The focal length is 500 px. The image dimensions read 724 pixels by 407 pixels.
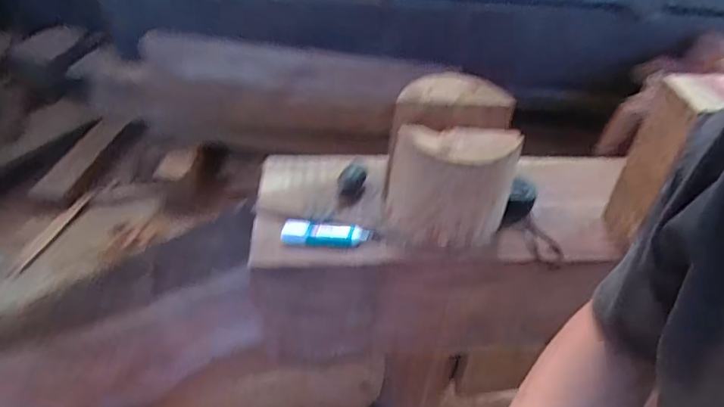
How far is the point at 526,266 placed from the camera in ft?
2.317

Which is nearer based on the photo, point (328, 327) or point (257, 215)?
point (257, 215)

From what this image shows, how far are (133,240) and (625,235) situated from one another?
71.12 inches

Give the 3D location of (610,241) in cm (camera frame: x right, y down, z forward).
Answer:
(36.3, 5.6, 73.4)

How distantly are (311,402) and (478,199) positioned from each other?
0.568 m

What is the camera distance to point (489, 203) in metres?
0.667

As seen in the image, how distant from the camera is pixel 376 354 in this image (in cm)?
86.3

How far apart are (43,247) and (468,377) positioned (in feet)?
6.129

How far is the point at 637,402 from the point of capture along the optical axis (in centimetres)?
43.7

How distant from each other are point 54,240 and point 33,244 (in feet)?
0.247

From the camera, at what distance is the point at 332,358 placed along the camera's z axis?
2.842ft

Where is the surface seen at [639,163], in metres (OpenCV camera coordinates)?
(0.380, -0.055, 0.687)

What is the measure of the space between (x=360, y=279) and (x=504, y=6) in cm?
181.8

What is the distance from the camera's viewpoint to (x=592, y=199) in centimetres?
80.6

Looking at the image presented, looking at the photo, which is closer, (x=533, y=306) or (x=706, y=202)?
(x=706, y=202)

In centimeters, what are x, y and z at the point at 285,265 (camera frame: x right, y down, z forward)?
(-10.3, 8.3, 67.4)

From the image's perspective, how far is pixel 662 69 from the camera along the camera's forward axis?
84.39 inches

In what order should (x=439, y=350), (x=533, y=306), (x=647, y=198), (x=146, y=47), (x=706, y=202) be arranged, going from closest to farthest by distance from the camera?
(x=706, y=202) < (x=647, y=198) < (x=533, y=306) < (x=439, y=350) < (x=146, y=47)

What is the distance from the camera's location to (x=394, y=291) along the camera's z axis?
739 millimetres

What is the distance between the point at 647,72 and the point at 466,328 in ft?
6.170

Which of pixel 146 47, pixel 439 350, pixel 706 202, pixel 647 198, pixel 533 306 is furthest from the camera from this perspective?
pixel 146 47

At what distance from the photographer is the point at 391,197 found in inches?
27.65

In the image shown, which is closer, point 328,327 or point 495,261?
point 495,261
